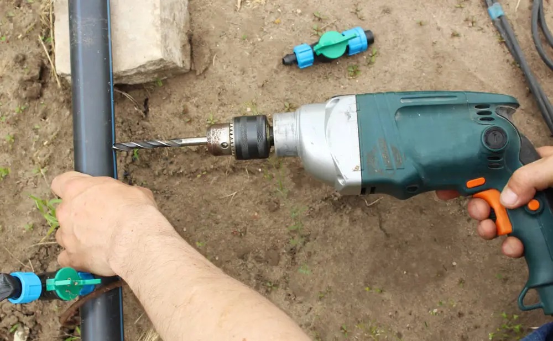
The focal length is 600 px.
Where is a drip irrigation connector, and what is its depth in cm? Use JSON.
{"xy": [330, 47], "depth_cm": 67.2}
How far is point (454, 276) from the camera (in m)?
0.67
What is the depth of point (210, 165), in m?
0.69
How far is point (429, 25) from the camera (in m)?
0.71
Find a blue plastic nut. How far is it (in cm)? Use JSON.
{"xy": [27, 287], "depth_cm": 53.5}
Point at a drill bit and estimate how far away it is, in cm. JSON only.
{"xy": [160, 143], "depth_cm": 59.9}
